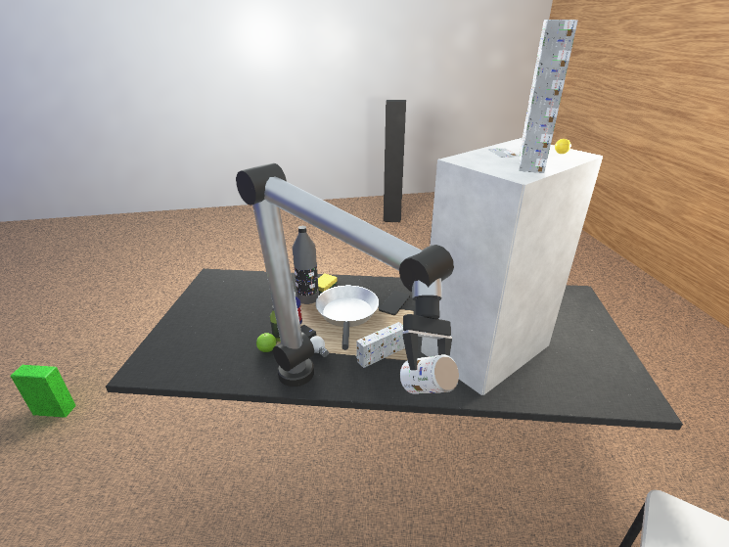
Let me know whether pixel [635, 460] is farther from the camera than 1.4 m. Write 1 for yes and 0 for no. 1
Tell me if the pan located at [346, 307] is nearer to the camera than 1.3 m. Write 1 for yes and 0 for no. 0
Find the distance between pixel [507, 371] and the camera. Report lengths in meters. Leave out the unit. 1.33
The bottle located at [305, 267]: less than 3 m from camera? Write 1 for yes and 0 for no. 1
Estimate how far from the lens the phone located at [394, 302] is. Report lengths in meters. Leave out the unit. 1.69
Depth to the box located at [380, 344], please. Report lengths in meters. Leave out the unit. 1.39
